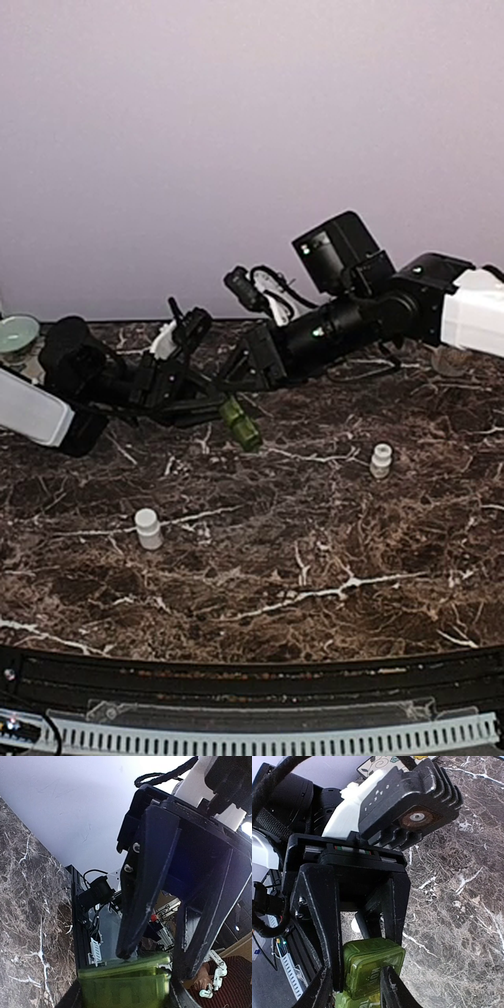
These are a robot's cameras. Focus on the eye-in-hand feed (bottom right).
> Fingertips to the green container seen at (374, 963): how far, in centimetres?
Around 1.2 centimetres, I'd say.
